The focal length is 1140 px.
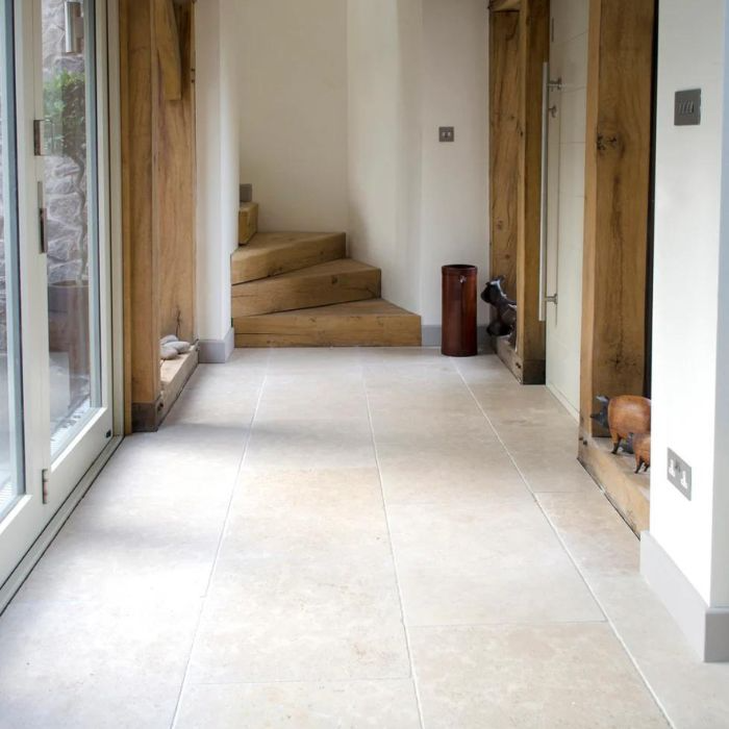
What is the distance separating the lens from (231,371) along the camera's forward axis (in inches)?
255

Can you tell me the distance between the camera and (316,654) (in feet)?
9.15

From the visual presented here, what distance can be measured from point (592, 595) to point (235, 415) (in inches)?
102

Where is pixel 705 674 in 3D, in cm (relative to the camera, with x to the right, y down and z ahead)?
(81, 73, 268)

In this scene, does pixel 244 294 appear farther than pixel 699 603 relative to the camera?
Yes

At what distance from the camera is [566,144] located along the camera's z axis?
5480 mm

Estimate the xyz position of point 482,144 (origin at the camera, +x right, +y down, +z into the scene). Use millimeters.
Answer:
(741, -1381, 7117)

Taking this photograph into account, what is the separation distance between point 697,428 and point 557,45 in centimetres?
321

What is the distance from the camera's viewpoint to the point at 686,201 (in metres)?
2.93

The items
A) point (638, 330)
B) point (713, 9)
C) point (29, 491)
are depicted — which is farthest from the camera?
point (638, 330)

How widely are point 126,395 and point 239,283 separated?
2.53m

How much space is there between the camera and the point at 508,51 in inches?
273

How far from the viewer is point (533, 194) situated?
6000 millimetres

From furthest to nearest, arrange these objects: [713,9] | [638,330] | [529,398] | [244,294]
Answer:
[244,294], [529,398], [638,330], [713,9]

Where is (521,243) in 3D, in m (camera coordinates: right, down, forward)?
(0.84, -0.65, 6.08)

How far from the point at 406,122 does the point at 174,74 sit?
1.86m

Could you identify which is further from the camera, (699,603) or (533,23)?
(533,23)

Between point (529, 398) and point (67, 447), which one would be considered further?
point (529, 398)

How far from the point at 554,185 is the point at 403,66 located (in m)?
2.17

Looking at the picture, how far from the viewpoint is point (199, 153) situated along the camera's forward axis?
6.58m

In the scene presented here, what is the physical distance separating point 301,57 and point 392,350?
3138 mm

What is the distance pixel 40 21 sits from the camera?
3.55 metres

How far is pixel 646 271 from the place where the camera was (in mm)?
4262
